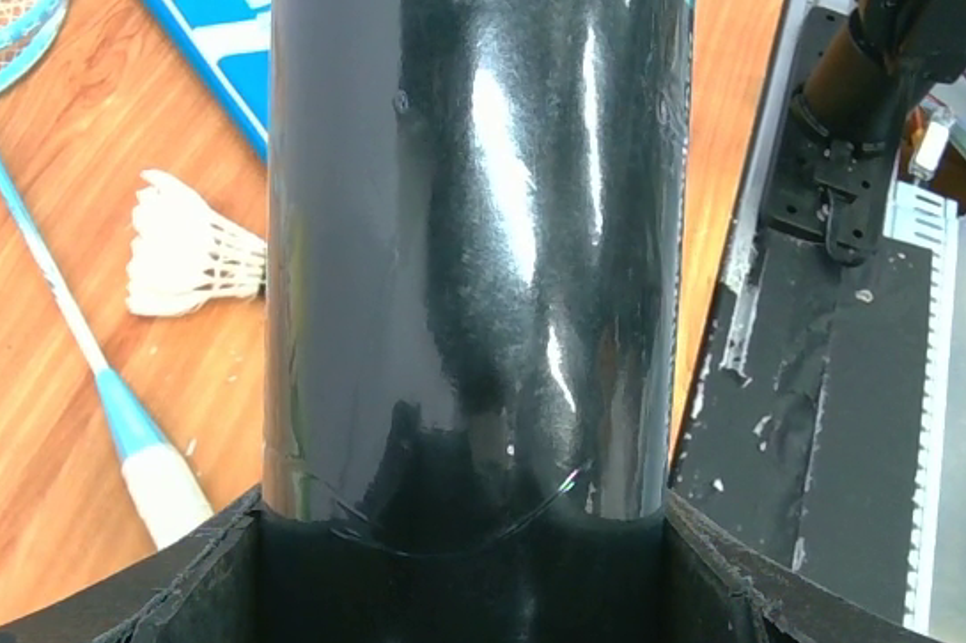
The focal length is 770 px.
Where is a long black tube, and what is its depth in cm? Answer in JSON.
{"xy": [484, 94], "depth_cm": 9.1}
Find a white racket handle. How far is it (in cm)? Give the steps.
Location: (165, 491)
Edges: (137, 507), (194, 478)
Span in pixels = sqrt((194 - 137)**2 + (507 - 478)**2) = 64 px
Real span ~ 2.4 cm
Depth = focal length * real span / span in pixels = 770 * 2.4 / 64 = 28.9 cm
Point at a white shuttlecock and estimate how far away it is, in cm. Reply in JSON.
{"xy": [197, 263], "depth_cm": 34.1}
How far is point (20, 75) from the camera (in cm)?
41.3
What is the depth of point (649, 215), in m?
0.102
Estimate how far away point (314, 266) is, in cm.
10.1
